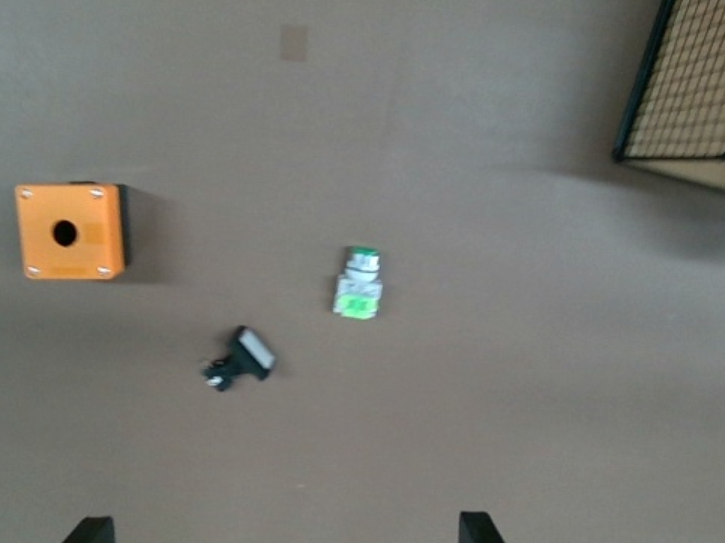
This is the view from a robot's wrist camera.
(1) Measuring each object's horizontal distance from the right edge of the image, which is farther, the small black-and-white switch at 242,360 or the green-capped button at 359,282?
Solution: the small black-and-white switch
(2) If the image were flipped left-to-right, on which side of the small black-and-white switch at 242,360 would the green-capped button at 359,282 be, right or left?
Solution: left
